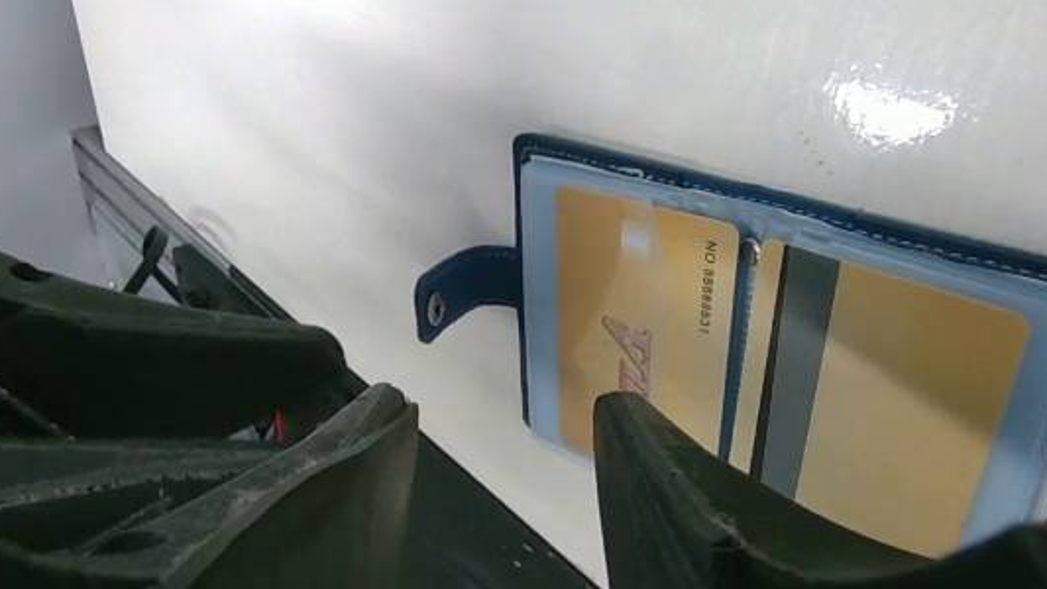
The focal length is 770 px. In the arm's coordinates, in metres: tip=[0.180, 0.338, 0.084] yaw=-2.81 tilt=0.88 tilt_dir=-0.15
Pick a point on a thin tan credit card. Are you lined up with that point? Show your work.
Thin tan credit card: pixel (645, 269)
Spot straight below the gripper: (699, 294)
Offset right in the picture ≈ -0.017 m
Offset up in the picture ≈ 0.000 m
Picture right, in the arm's axes = (cos(yaw), sin(yaw)) = (cos(-2.81), sin(-2.81)) = (-0.946, -0.326)
Picture up, in the arm's axes = (-sin(yaw), cos(yaw)) = (0.326, -0.946)
Move = offset right × picture right + offset up × picture up = -0.017 × (-0.946, -0.326) + 0.000 × (0.326, -0.946) = (0.016, 0.006) m
Target = tip + move = (0.180, 0.338) + (0.016, 0.006) = (0.196, 0.344) m
Distance to move = √(0.016² + 0.006²) = 0.017 m
Lined up (within 0.02 m)? 0.017 < 0.02, so yes
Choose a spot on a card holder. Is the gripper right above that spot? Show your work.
Card holder: pixel (910, 379)
Spot straight below the gripper: (699, 294)
Offset right in the picture ≈ 0.051 m
Offset up in the picture ≈ 0.000 m
Picture right, in the arm's axes = (cos(yaw), sin(yaw)) = (cos(-2.81), sin(-2.81)) = (-0.946, -0.326)
Picture up, in the arm's axes = (-sin(yaw), cos(yaw)) = (0.326, -0.946)
Move = offset right × picture right + offset up × picture up = 0.051 × (-0.946, -0.326) + 0.000 × (0.326, -0.946) = (-0.048, -0.017) m
Target = tip + move = (0.180, 0.338) + (-0.048, -0.017) = (0.132, 0.321) m
Distance to move = √((-0.048)² + (-0.017)²) = 0.051 m
Lined up (within 0.02 m)? 0.051 ≥ 0.02, so no
